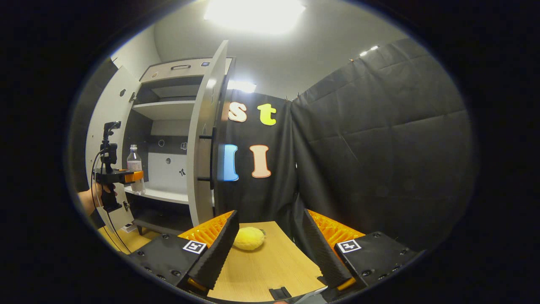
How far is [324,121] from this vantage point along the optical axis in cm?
85.8

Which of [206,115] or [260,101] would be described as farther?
[260,101]

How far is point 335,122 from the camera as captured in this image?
76.4 cm

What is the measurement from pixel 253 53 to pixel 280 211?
2197mm

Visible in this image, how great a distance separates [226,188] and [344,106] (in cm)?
103.0

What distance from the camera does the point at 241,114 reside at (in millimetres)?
1073

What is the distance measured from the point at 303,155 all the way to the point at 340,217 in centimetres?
60.1

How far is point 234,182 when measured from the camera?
962 millimetres

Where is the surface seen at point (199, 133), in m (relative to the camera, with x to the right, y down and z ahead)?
(-0.153, -0.052, 0.260)

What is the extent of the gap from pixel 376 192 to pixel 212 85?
820 mm

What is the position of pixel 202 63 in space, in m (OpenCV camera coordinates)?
(-0.335, -0.514, 0.456)

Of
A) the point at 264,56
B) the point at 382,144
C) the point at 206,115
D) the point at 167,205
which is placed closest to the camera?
the point at 206,115

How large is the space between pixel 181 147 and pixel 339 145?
964 millimetres

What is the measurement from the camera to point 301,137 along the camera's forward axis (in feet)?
3.620

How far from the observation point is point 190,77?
0.472m

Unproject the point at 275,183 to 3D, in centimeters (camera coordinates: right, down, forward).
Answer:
(4.5, 26.8, 108.9)

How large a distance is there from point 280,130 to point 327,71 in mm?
1525

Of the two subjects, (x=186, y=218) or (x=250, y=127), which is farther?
(x=250, y=127)

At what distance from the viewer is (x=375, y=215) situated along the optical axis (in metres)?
0.444

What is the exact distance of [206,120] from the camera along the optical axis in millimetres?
309

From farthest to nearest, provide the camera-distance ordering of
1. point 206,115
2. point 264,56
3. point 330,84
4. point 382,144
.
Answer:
1. point 264,56
2. point 330,84
3. point 382,144
4. point 206,115

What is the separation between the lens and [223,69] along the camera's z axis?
1.253ft

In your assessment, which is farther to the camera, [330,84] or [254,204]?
[254,204]
